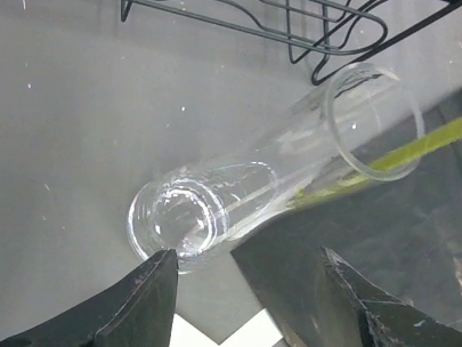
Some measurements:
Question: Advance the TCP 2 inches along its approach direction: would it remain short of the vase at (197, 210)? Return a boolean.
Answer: true

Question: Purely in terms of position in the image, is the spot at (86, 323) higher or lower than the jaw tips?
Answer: lower

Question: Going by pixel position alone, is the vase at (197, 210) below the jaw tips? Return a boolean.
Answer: false

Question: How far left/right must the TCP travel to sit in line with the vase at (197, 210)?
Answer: left 30 millimetres

